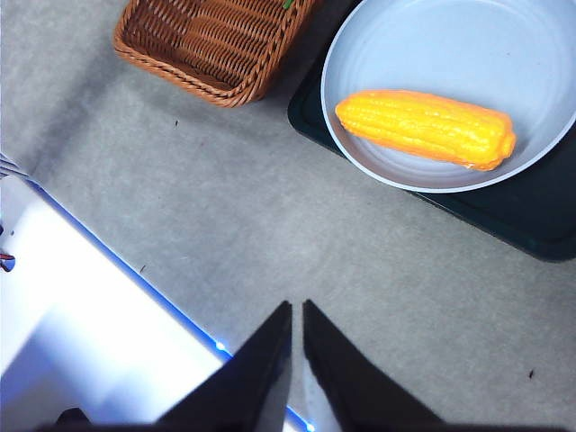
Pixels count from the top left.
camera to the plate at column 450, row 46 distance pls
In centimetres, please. Approx. 34.3 cm
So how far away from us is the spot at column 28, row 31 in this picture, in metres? Approx. 0.581 m
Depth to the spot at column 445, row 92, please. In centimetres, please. Approx. 33.7 cm
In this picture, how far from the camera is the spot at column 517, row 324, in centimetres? Approx. 28.4 cm
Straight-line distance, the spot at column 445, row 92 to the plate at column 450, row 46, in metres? Approx. 0.041 m
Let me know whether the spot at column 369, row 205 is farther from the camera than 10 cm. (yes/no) Yes
